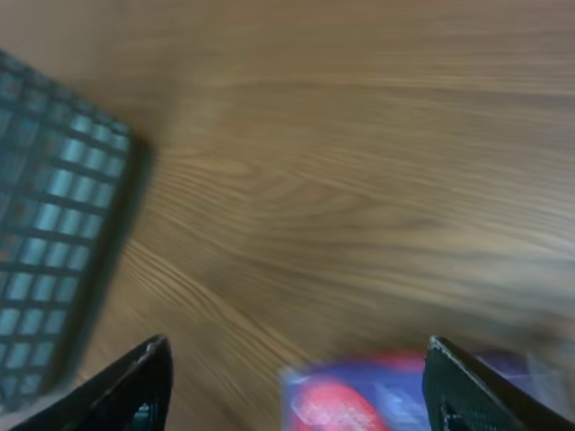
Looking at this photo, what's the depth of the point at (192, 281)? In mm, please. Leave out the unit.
377
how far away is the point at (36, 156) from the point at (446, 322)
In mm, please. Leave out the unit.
392
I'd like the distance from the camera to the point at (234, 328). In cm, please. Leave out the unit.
33.0
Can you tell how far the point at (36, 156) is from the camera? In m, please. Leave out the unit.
0.382
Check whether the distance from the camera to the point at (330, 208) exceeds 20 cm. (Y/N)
Y
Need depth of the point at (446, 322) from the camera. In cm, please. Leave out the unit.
23.0
